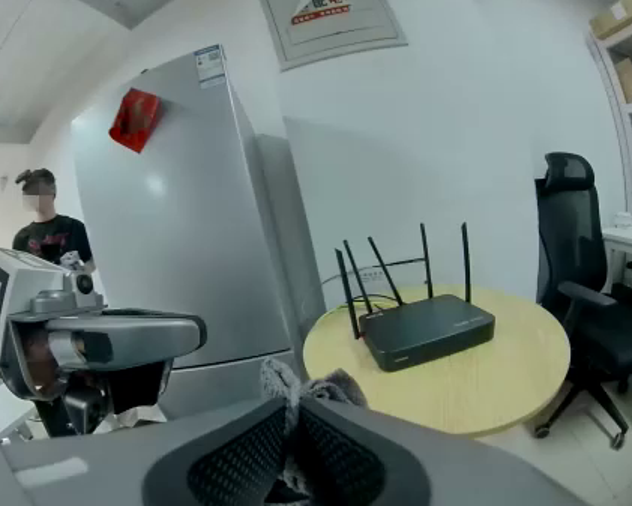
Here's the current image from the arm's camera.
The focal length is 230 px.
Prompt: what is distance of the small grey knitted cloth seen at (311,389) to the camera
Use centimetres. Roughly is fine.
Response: Looks like 11 cm.

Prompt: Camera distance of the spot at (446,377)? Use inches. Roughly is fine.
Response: It's roughly 10 in from the lens.

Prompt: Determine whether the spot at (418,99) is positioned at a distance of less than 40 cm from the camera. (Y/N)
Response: N

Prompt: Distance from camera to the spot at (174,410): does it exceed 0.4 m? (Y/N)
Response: Y

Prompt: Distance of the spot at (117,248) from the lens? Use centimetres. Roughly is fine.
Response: Its depth is about 42 cm.

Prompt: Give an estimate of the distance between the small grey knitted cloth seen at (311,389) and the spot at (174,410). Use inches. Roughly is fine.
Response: Best guess: 26 in.

